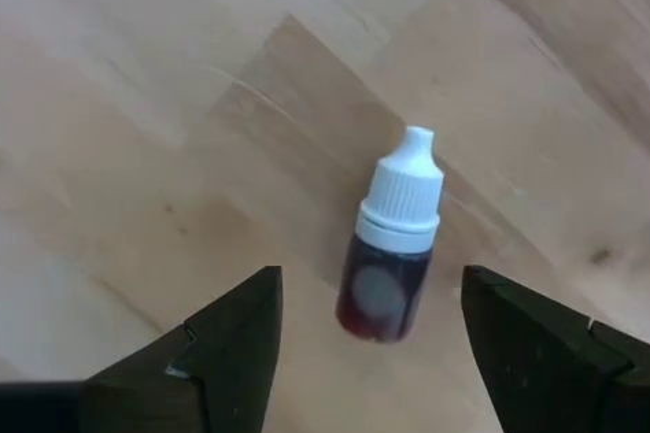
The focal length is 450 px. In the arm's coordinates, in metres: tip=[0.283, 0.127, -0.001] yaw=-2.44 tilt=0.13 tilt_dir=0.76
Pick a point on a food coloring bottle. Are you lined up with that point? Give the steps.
Food coloring bottle: at (386, 263)
Where the gripper would land: (381, 289)
Offset right in the image ≈ 0.001 m
Offset up in the image ≈ 0.012 m
Image right, in the arm's axes = (cos(yaw), sin(yaw)) = (cos(-2.44), sin(-2.44)) = (-0.764, -0.645)
Image up, in the arm's axes = (-sin(yaw), cos(yaw)) = (0.645, -0.764)
Move = offset right · image right + offset up · image up = 0.001 · (-0.764, -0.645) + 0.012 · (0.645, -0.764) = (0.007, -0.010) m
New position = tip + move = (0.283, 0.127) + (0.007, -0.010) = (0.290, 0.117) m
Distance to move = √(0.007² + (-0.010)²) = 0.012 m
Lined up (within 0.02 m)? 0.012 < 0.02, so yes
